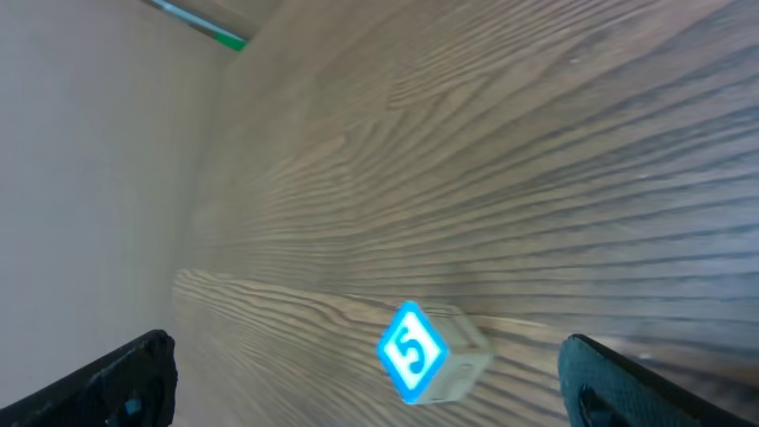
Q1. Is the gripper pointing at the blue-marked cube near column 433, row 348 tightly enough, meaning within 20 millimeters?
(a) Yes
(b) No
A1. b

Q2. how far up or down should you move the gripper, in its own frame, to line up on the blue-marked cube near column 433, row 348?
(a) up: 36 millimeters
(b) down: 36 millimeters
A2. b

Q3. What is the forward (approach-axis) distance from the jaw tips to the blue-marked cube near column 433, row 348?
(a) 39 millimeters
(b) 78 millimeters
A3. a

